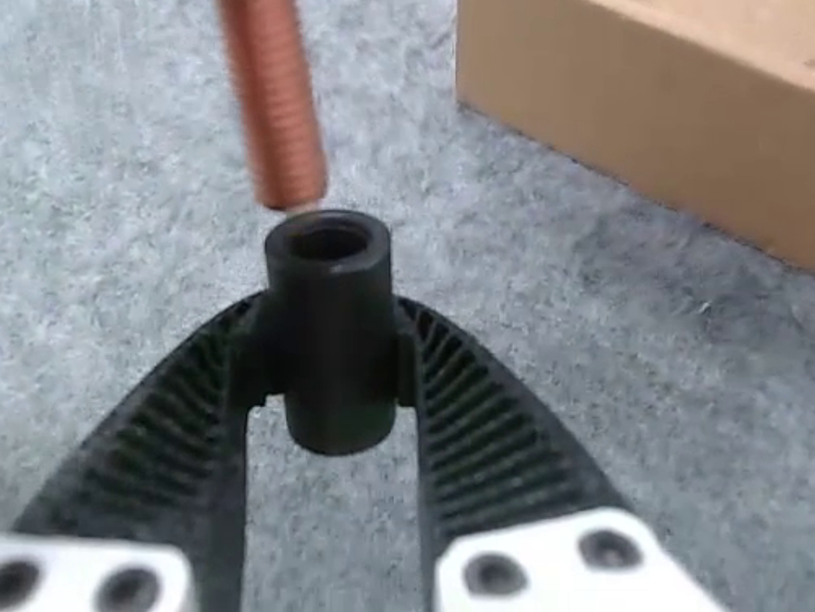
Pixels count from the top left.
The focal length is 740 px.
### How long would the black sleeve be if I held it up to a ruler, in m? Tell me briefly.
Roughly 0.041 metres at its longest.

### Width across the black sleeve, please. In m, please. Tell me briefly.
0.024 metres wide.

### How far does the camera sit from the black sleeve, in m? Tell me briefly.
About 0.114 metres.

